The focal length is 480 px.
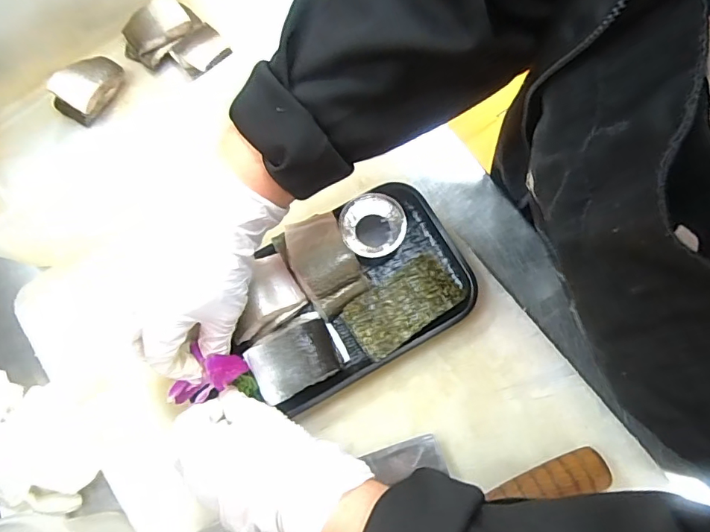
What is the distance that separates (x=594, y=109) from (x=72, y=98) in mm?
475

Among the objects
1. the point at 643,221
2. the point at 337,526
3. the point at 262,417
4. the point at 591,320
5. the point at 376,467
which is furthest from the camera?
the point at 376,467

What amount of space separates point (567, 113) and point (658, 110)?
6.0 centimetres

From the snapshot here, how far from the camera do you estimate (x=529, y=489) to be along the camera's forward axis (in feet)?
1.117

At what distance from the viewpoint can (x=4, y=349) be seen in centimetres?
42.8

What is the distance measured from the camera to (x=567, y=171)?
8.08 inches

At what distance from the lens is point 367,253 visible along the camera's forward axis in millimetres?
388

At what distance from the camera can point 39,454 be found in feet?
1.215

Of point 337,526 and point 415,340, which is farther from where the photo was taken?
point 415,340

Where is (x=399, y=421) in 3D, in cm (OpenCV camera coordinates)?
(3.5, 12.4, 38.3)

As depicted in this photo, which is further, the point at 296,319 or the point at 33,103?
the point at 33,103

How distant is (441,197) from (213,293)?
9.36 inches

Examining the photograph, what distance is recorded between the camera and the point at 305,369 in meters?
0.358

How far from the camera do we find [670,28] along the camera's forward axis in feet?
0.550

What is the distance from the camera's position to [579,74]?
8.32 inches

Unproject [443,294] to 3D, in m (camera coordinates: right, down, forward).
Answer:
(0.071, 0.023, 0.386)

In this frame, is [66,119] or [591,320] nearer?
[591,320]

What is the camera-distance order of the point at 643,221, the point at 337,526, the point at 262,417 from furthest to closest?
the point at 262,417 → the point at 337,526 → the point at 643,221

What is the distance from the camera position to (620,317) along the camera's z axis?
197mm

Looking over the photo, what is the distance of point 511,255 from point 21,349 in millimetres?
443

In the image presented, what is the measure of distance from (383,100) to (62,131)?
379mm

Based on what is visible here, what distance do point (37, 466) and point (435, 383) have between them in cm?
31.4

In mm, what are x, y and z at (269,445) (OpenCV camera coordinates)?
(-54, 113, 301)
